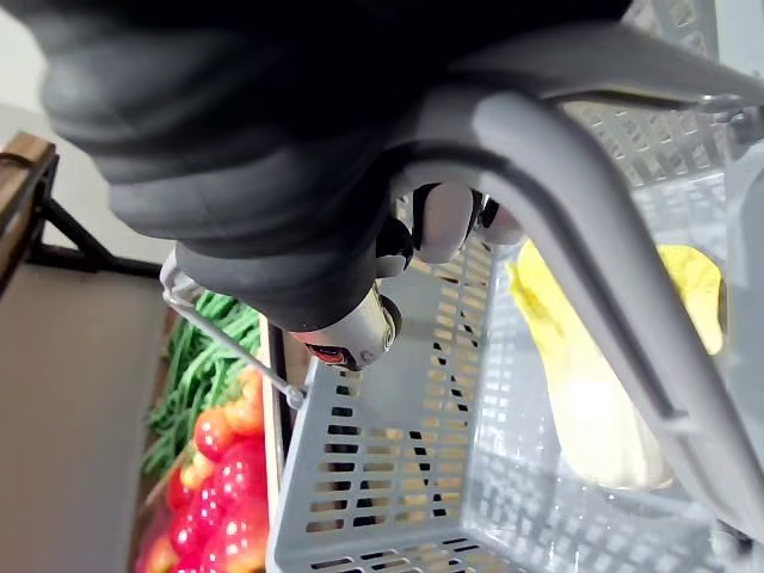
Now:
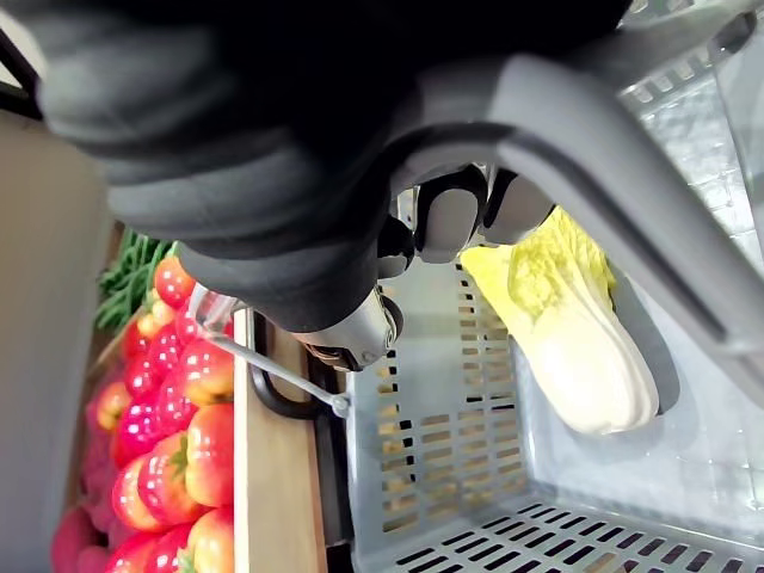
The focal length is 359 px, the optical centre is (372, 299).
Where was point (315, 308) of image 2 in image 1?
on the gripper
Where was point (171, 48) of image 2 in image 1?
on the gripper
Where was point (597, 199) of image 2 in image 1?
on the gripper
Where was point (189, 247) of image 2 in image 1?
on the gripper
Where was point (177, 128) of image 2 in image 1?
on the gripper
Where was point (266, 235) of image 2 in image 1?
on the gripper
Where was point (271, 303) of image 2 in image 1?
on the gripper
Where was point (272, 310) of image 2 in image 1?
on the gripper
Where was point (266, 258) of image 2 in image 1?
on the gripper
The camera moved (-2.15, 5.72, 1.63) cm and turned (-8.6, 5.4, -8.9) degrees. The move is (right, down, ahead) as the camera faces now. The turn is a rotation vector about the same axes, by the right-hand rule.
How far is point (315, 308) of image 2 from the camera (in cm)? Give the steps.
Match in image 1: it moves with the camera, so can't triangulate
Estimated depth ≈ 7.4 cm
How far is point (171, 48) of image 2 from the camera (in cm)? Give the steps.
Match in image 1: it moves with the camera, so can't triangulate
Estimated depth ≈ 4.0 cm
